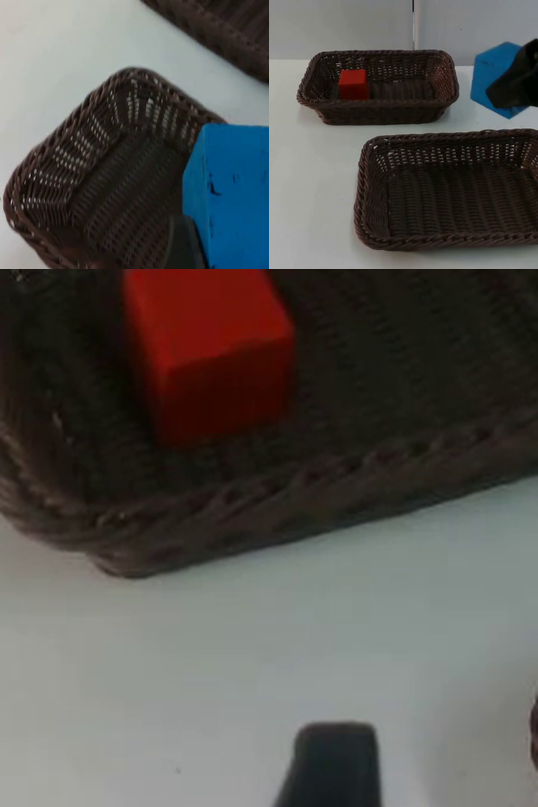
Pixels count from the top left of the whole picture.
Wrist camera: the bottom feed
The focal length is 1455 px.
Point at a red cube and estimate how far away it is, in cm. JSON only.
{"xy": [208, 339], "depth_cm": 51.1}
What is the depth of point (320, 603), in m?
0.529
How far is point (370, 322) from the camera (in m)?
0.596
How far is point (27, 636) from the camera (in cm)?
50.9
